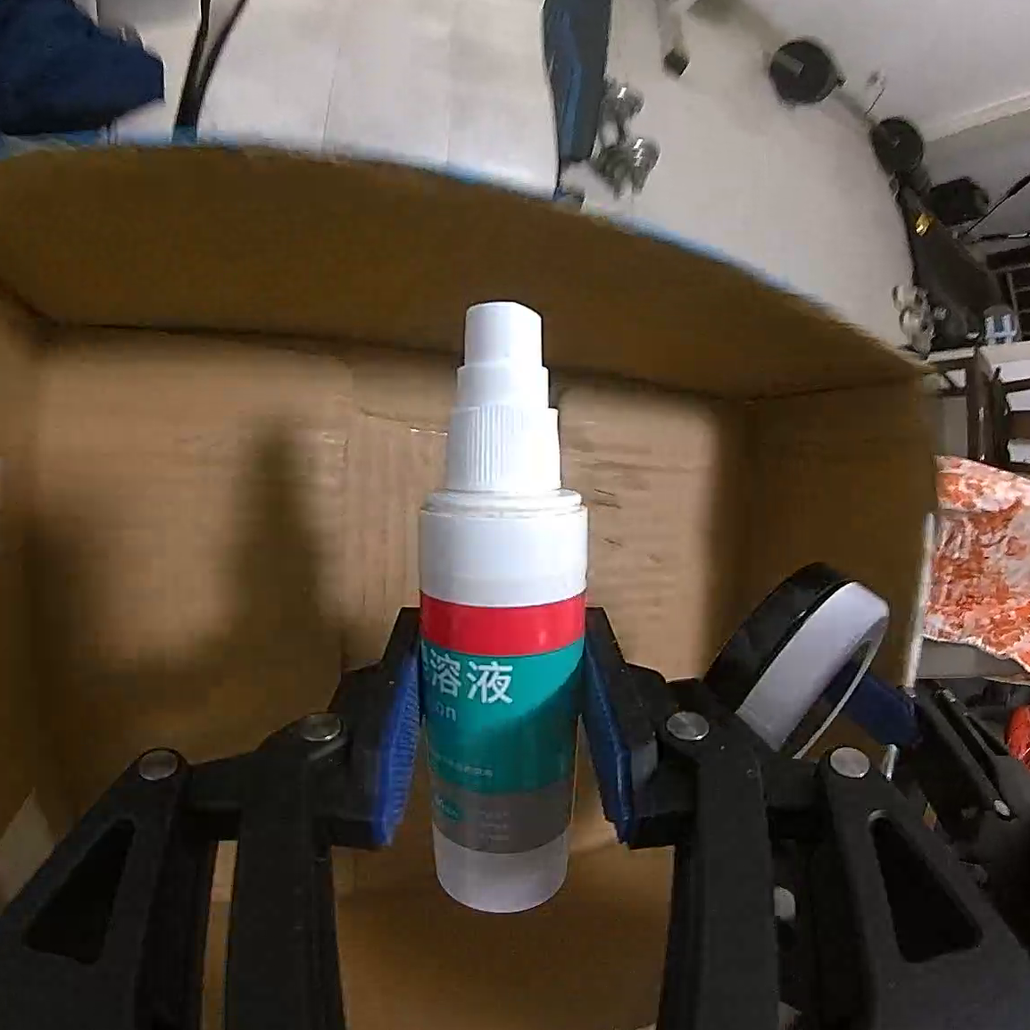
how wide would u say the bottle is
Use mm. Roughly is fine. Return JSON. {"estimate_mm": 29}
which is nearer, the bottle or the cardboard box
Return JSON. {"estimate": "bottle"}
